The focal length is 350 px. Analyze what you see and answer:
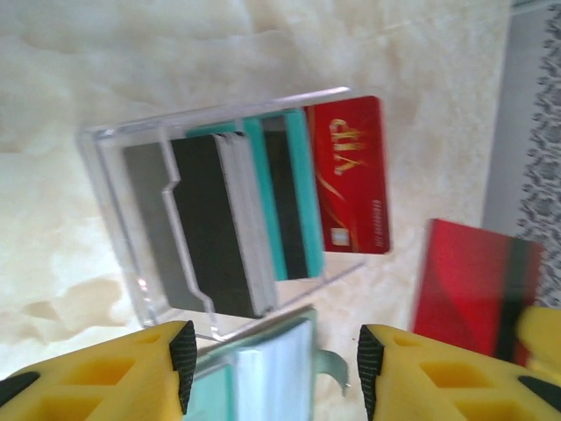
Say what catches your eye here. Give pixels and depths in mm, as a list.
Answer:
- red VIP card [351, 175]: 183 mm

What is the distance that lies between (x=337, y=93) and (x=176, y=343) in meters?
0.241

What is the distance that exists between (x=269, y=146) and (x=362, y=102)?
0.051 metres

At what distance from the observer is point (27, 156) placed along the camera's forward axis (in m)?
0.141

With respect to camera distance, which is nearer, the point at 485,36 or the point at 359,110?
the point at 359,110

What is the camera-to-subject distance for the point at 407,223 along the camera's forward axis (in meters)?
0.379

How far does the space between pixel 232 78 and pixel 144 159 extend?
3.17 inches

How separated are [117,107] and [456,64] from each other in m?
0.419

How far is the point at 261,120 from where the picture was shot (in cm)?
16.2

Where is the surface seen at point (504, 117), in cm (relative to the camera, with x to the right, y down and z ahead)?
(39.6, -16.4, 58.7)

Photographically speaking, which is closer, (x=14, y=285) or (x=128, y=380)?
(x=128, y=380)

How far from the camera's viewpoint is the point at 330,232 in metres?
0.201

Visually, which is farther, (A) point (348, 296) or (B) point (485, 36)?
(B) point (485, 36)

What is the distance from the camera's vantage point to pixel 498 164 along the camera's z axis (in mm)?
587

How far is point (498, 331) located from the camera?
152 mm

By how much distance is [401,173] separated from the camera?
358 millimetres

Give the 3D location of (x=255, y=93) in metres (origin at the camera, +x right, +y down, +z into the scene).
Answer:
(-0.012, -0.076, 0.217)

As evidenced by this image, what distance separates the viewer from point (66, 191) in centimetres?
15.2
